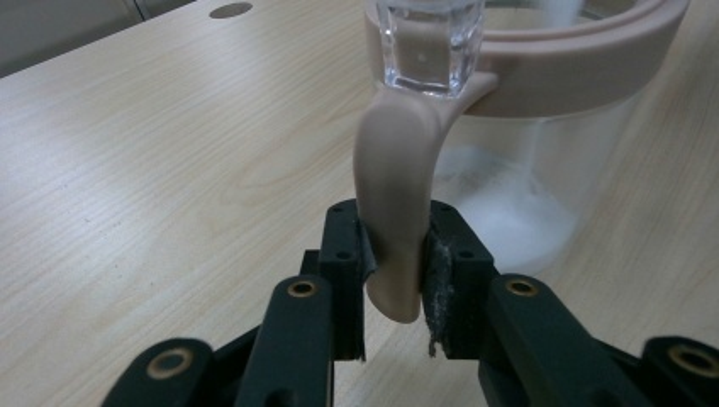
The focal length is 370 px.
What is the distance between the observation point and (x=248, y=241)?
168 mm

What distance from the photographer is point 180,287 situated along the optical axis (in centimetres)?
15.5

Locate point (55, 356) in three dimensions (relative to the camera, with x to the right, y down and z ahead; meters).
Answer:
(-0.115, 0.059, 0.138)

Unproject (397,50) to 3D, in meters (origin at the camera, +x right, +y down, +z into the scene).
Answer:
(0.007, -0.025, 0.060)

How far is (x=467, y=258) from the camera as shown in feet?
0.236

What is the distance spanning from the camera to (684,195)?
15.9 cm

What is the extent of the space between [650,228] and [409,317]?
0.124 m

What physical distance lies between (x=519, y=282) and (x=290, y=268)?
0.105 meters

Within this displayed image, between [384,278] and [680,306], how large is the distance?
0.378 ft

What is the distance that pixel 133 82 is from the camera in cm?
30.4

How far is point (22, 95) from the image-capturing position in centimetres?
31.0

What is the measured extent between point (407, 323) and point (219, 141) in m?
0.182

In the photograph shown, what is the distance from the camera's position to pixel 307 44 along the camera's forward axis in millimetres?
322

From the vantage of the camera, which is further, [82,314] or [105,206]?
[105,206]

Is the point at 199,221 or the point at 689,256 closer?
the point at 689,256

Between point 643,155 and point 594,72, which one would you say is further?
point 643,155

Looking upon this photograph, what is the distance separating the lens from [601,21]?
0.063 meters
